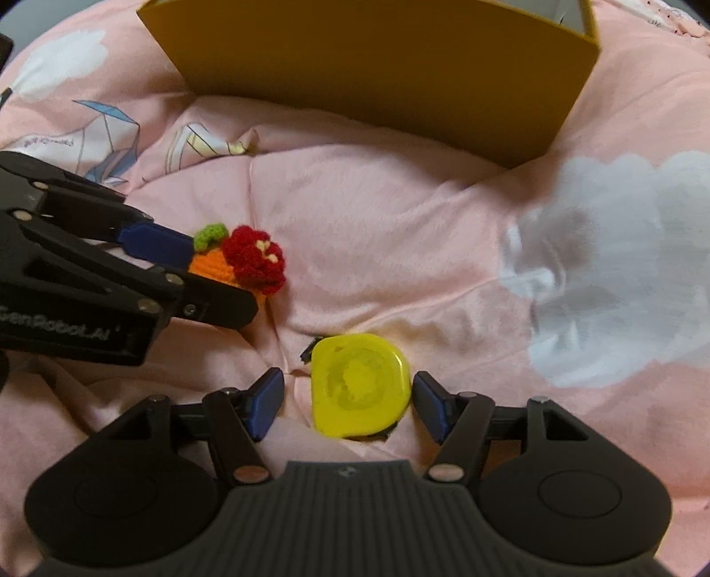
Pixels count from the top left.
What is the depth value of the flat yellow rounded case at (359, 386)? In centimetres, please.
13.1 cm

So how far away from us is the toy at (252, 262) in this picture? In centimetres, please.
15.1 cm

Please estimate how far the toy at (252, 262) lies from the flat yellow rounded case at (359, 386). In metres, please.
0.075 m

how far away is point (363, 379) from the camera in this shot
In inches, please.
5.2 in

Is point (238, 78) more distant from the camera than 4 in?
Yep

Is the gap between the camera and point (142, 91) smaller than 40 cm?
Yep

